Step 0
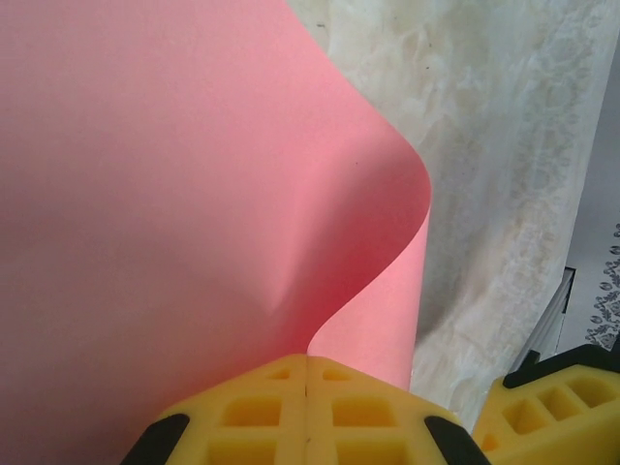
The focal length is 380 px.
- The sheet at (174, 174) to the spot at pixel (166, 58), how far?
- I'd say 2.0 centimeters.
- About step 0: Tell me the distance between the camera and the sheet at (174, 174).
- 7.1 centimeters.
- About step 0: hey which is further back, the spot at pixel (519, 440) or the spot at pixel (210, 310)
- The spot at pixel (519, 440), it's more distant.
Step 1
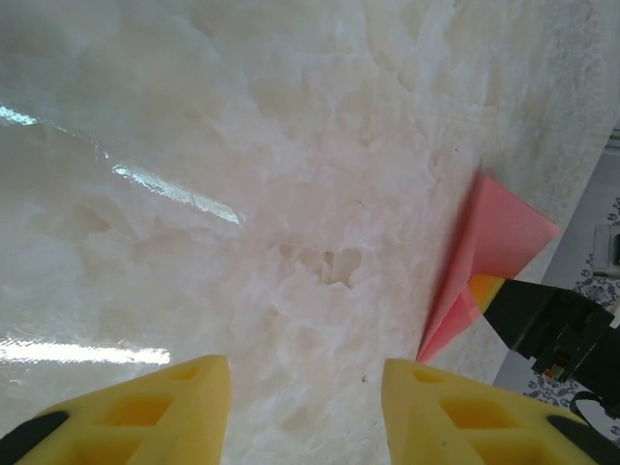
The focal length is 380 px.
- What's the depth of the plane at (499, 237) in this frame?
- Approximately 35.5 centimeters.
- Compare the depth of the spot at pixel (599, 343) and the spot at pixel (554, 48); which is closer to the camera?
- The spot at pixel (599, 343).
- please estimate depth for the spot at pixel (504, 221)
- It's 35.5 centimeters away.
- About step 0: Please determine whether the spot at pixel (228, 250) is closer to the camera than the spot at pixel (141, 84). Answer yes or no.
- no
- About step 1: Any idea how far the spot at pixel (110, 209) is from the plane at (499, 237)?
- Estimated: 33.5 centimeters.
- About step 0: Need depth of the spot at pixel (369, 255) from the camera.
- Looks like 11.5 centimeters.
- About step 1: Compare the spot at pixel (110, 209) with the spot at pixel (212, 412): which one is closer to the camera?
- That's the spot at pixel (212, 412).
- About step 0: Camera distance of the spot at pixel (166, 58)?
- Depth: 6.5 centimeters.
